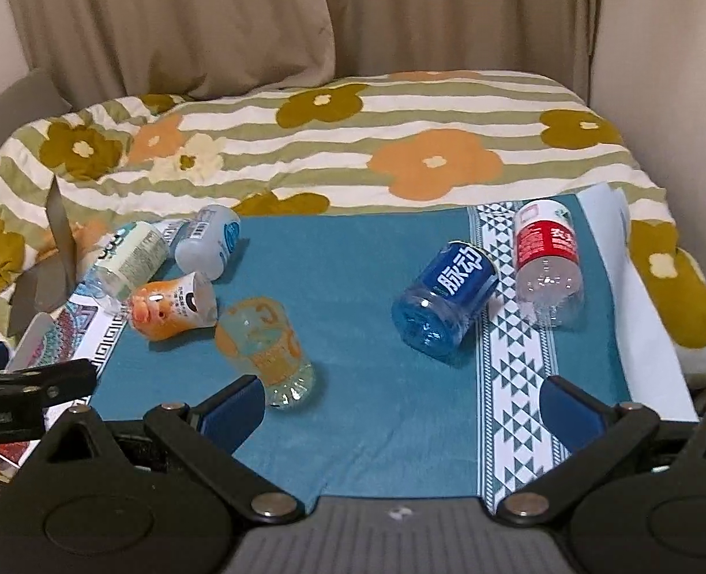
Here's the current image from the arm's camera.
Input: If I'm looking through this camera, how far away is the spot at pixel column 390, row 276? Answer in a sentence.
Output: Measured from the camera, the spot at pixel column 390, row 276 is 44.9 cm away.
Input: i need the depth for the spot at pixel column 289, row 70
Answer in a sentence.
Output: From where the picture was taken, the spot at pixel column 289, row 70 is about 139.4 cm away.
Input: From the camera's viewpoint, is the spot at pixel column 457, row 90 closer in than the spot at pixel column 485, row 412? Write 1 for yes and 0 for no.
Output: 0
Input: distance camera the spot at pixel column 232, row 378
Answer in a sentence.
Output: The depth of the spot at pixel column 232, row 378 is 39.2 cm.
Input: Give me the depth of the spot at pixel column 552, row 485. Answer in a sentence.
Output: Measured from the camera, the spot at pixel column 552, row 485 is 5.9 cm away.
